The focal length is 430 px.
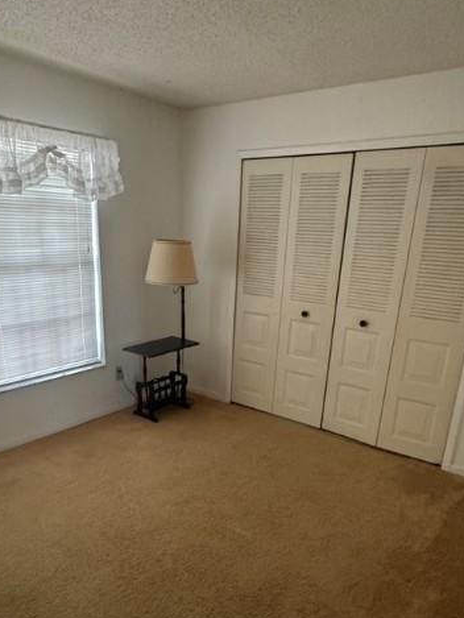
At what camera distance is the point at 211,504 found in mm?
2299

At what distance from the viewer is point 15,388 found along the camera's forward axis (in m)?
2.81

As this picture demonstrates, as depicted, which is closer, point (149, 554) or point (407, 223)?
point (149, 554)

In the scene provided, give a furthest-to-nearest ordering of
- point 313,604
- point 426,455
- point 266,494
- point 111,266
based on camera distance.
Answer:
point 111,266, point 426,455, point 266,494, point 313,604

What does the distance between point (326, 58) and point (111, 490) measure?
8.88 ft

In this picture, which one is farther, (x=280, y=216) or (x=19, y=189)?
(x=280, y=216)

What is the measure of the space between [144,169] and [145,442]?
2.12 metres

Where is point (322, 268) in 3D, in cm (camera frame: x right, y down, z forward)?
(65, -26, 326)

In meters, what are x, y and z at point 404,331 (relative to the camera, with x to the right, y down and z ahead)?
(1.14, 0.18, 2.93)

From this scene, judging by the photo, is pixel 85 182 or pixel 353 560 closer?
pixel 353 560

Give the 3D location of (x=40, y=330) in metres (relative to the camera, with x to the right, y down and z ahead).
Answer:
(-1.35, 0.17, 2.98)

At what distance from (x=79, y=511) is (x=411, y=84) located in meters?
3.13

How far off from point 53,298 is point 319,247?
1936 millimetres

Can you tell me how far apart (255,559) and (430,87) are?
9.17 feet

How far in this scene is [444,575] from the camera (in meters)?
1.85

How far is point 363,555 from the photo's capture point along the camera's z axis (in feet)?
6.39

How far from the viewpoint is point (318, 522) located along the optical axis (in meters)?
2.18

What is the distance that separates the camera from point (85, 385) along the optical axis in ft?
10.7

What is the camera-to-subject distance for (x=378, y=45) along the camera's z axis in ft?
8.00

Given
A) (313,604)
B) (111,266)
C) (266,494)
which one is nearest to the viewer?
(313,604)

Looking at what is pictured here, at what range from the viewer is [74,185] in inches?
117

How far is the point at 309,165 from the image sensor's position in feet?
10.7

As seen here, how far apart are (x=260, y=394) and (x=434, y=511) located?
5.44 ft
